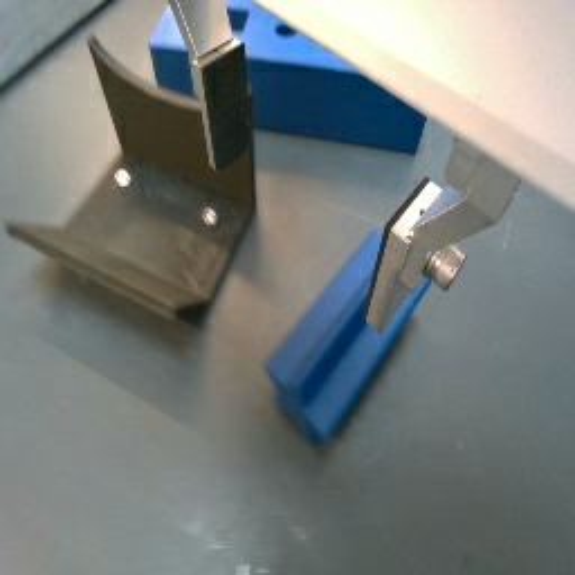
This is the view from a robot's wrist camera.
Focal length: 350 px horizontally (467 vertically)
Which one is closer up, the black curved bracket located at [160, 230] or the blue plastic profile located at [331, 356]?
The blue plastic profile.
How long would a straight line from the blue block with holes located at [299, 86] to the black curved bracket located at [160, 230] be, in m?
0.139m.
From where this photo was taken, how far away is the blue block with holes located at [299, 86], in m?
0.280m.
